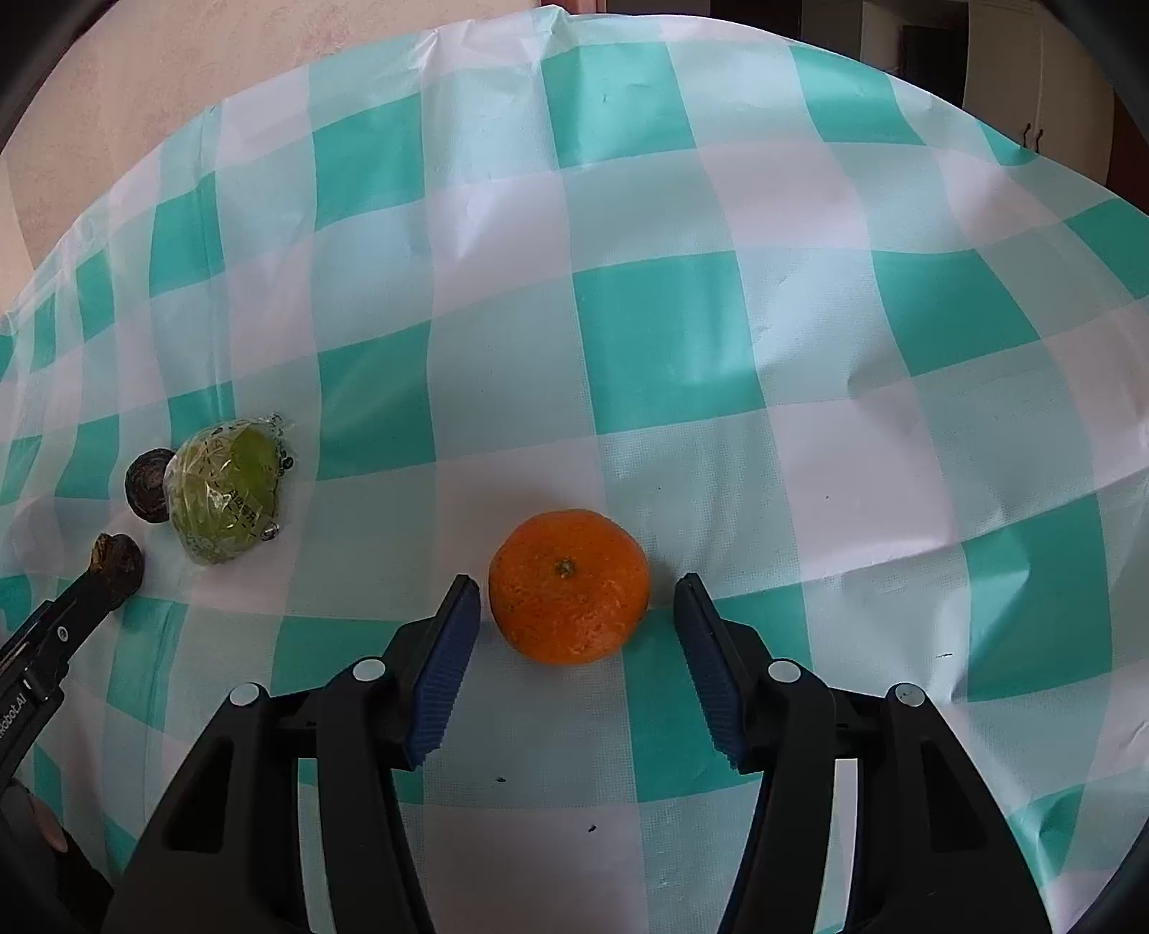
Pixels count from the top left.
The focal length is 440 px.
width (the larger orange) (millimetres):
40
distance camera to the larger orange (millimetres):
102
